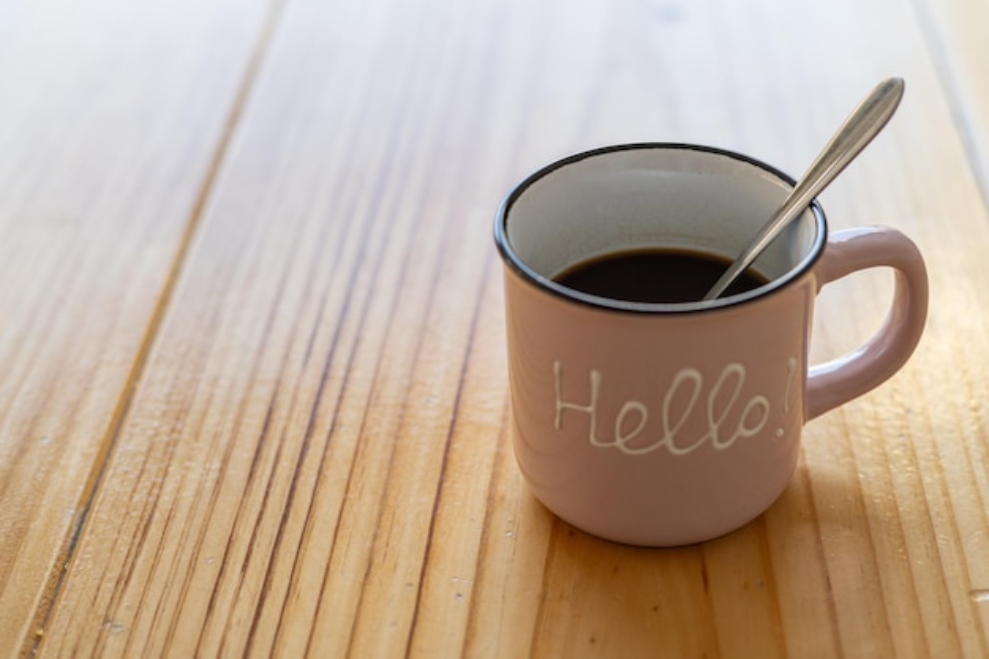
Tell me the distance from the camera to the mug at 681,362.
Answer: About 46.1 centimetres from the camera.
Tell me the distance from the camera to the point at 384,555.
Answer: About 50.8 centimetres from the camera.
Tell me the distance from the camera to the point at 943,522.
Answer: About 50.9 centimetres from the camera.
Tell me the distance from the camera to the mug rim at 650,307.
Answer: About 45.3 centimetres from the camera.
Tell me the distance from the camera to the spoon at 822,173.
Answer: About 48.0 centimetres from the camera.
